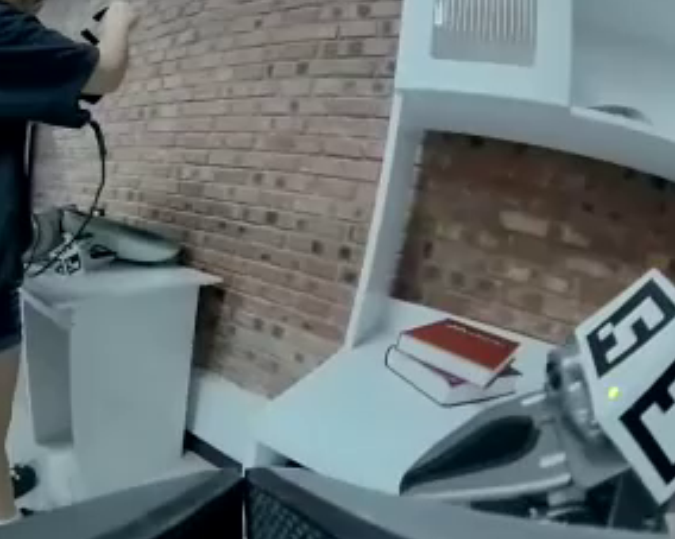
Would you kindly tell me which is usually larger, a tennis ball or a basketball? A basketball
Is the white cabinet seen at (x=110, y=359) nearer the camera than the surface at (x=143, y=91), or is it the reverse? white cabinet seen at (x=110, y=359)
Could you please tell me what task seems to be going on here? Possibly handling or stacking books
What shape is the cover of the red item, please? It is a flat rectangle.
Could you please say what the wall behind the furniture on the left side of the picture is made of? Brick
